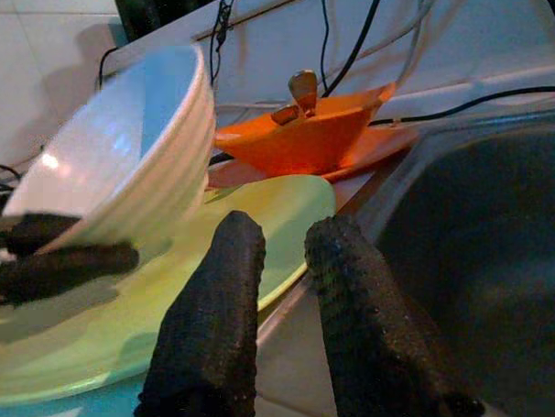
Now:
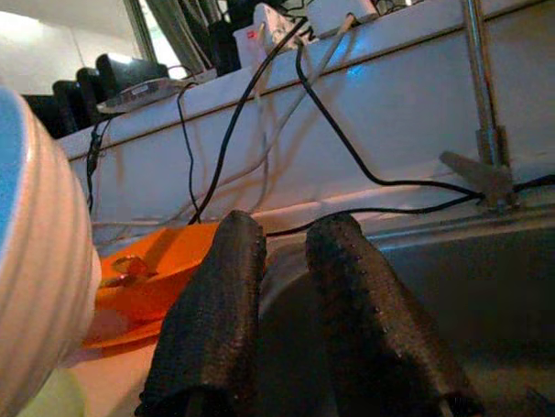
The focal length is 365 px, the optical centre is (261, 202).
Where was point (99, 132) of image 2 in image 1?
[228, 1]
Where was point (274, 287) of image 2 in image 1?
[424, 157]
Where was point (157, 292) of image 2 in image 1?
[306, 141]
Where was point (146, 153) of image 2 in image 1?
[274, 28]
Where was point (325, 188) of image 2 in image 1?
[483, 65]
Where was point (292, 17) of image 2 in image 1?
out of view
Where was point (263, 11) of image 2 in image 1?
out of view
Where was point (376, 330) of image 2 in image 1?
on the gripper
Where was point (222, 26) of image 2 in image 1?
out of view
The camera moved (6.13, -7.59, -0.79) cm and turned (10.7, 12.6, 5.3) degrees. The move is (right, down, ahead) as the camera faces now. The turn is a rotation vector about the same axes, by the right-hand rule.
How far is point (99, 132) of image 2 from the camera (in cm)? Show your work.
Match in image 1: (228, 1)
Lens distortion: small
Corrected for the turn = (228, 1) rotated by (-10.7, -12.6, -5.3) degrees = (135, 83)
Shift in y = 83 - 132 = -49 px
Pixels from centre = 83 - 202 = -119 px
Depth = (focal length * move down - pixels from centre * move ahead) / shift = (365 * (-7.59) - (-119) * (-0.79)) / (-49) = (-2770.35 - 94.01) / (-49) = -2864.36 / (-49) = 58.5 cm
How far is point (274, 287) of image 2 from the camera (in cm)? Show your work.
Match in image 1: (424, 157)
Lens distortion: small
Corrected for the turn = (424, 157) rotated by (-10.7, -12.6, -5.3) degrees = (333, 216)
Shift in y = 216 - 287 = -71 px
Pixels from centre = 216 - 202 = 14 px
Depth = (focal length * move down - pixels from centre * move ahead) / shift = (365 * (-7.59) - 14 * (-0.79)) / (-71) = (-2770.35 - (-11.06)) / (-71) = -2759.29 / (-71) = 38.9 cm
